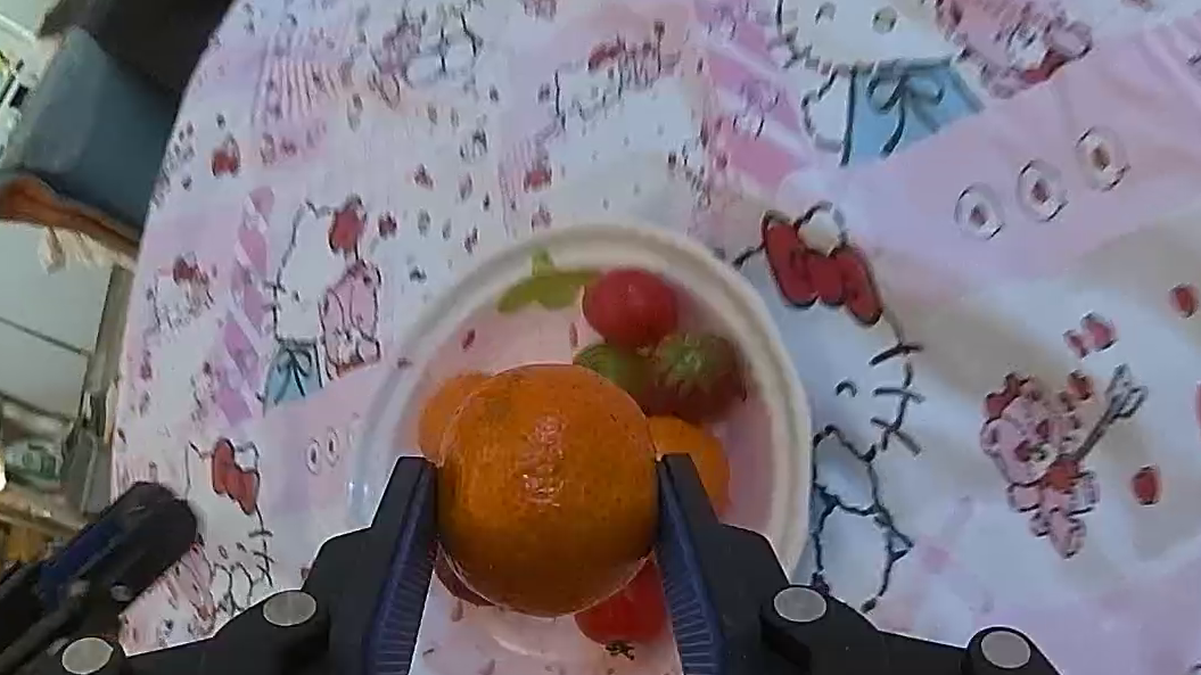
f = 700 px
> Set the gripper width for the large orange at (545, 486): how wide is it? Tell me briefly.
About 35mm.
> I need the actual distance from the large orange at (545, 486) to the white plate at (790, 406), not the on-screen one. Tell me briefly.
Best guess: 112mm.
